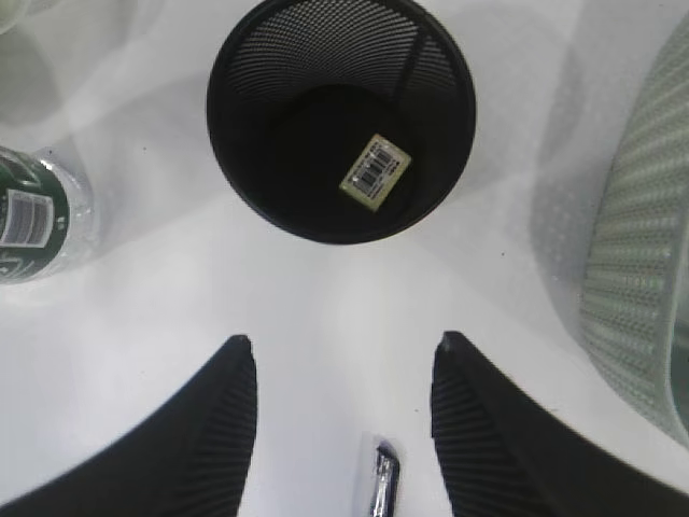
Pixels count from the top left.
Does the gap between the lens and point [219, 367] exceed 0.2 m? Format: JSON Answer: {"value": false}
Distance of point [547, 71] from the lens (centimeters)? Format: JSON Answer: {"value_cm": 26.2}
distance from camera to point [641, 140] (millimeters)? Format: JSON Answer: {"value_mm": 215}
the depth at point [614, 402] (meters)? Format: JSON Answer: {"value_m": 0.260}
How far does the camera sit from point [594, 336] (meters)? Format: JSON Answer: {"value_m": 0.225}
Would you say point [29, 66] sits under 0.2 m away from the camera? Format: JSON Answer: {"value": false}
